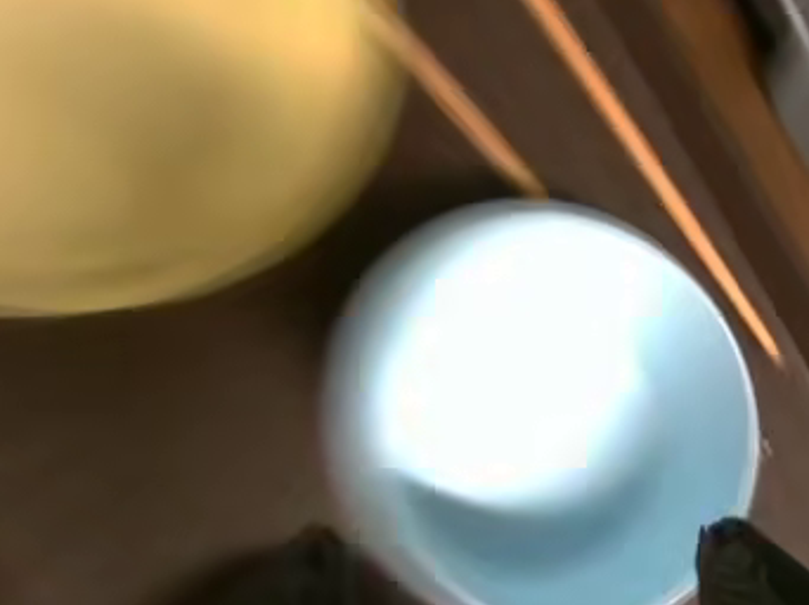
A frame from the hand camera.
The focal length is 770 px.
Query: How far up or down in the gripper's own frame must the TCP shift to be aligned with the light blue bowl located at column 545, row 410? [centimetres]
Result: down 8.3 centimeters
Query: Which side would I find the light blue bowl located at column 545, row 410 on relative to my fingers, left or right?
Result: right
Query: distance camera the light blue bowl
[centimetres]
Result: 26.8 centimeters
